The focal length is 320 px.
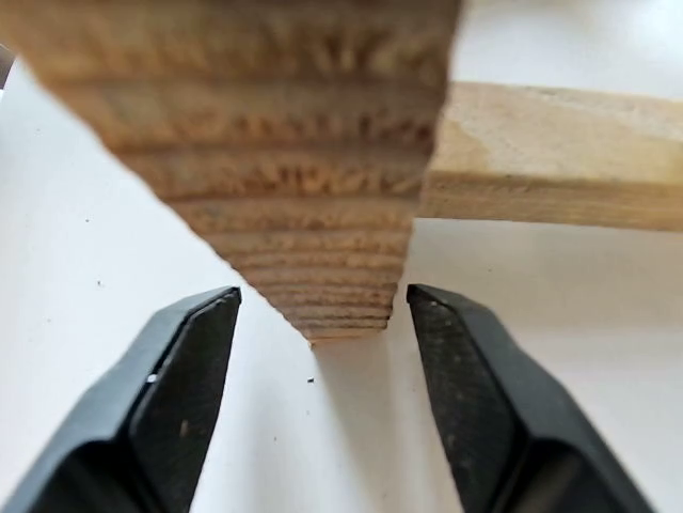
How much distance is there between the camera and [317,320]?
3.53 inches

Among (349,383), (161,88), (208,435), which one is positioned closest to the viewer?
(161,88)

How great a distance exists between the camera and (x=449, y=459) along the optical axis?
2.89 inches

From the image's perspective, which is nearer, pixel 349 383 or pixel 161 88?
pixel 161 88

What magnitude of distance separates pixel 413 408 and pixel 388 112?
9.2 centimetres

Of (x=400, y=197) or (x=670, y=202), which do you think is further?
(x=670, y=202)

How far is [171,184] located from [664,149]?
0.427ft

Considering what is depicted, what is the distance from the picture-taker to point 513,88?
0.098 meters

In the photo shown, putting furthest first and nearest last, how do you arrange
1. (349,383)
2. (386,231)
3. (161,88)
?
(349,383)
(386,231)
(161,88)

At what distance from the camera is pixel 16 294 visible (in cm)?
12.8

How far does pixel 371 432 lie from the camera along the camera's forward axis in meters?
0.100

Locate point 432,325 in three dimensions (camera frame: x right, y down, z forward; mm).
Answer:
(26, 13, 83)

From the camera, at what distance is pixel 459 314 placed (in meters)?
0.071

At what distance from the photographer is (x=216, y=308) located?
0.265 ft

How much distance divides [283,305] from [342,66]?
57 millimetres

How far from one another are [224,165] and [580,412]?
0.066m

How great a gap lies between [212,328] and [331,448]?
0.053 m

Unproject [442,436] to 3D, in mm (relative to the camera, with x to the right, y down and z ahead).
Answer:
(26, 38, 77)

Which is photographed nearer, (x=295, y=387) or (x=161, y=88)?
(x=161, y=88)

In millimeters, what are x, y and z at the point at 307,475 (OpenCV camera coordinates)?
(-7, 60, 97)

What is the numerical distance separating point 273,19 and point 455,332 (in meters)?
0.064

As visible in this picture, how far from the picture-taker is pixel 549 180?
9.2 cm

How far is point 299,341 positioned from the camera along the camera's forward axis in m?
0.112
